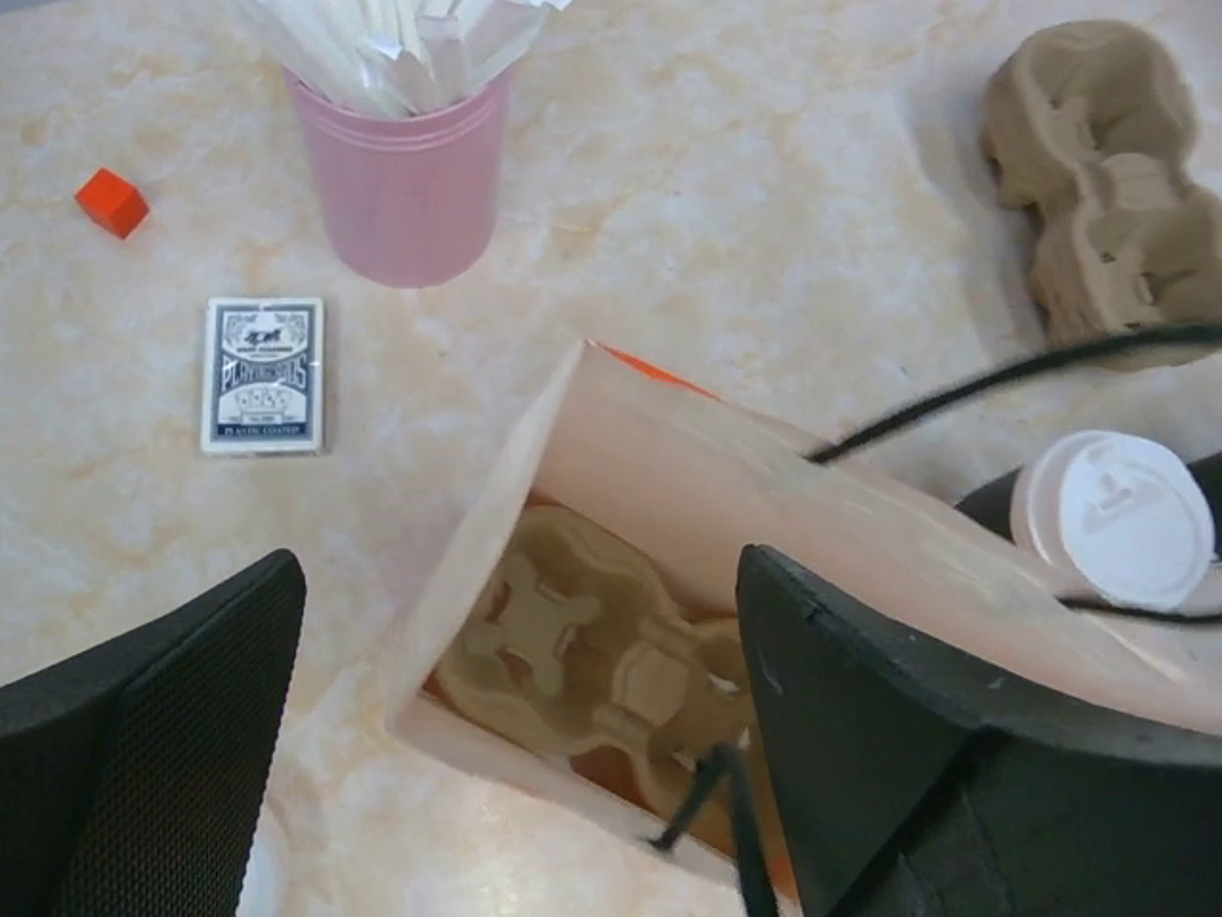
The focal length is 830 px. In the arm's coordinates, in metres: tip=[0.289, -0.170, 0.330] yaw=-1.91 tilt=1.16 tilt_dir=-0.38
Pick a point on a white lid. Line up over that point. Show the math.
White lid: at (1110, 507)
Spot straight below the gripper: (472, 649)
Error right in the image ≈ 0.291 m
Error up in the image ≈ 0.061 m
Image right, in the arm's axes = (cos(yaw), sin(yaw)) = (cos(-1.91), sin(-1.91)) = (-0.333, -0.943)
Image up, in the arm's axes = (-sin(yaw), cos(yaw)) = (0.943, -0.333)
Move = error right × image right + error up × image up = 0.291 × (-0.333, -0.943) + 0.061 × (0.943, -0.333) = (-0.039, -0.295) m
New position = tip + move = (0.289, -0.170) + (-0.039, -0.295) = (0.250, -0.465) m
Distance to move = √((-0.039)² + (-0.295)²) = 0.298 m
Lined up to begin with (within 0.02 m)? 0.298 ≥ 0.02, so no
